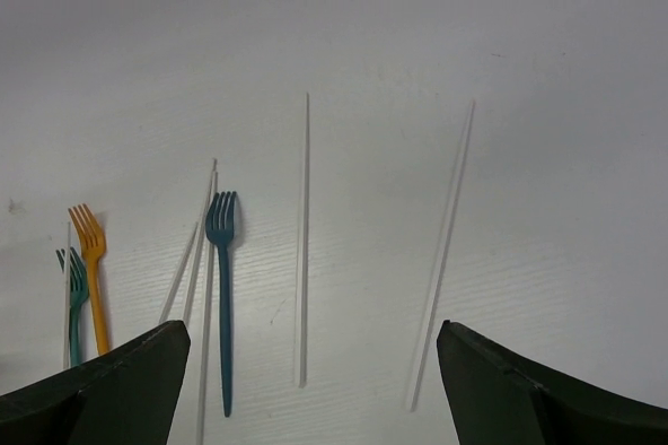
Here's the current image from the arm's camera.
Query: which direction does the blue fork near (223,305) need to be dragged to reach the single chopstick near (444,249), right or left?
Result: right
Query: Answer right or left: where is the teal fork near (75,299) relative to the single chopstick near (444,249) in the photo?
Result: left
Query: Is the orange fork near (93,271) beyond a 50cm straight-line reach from the fingertips of the gripper? Yes or no?
Result: no
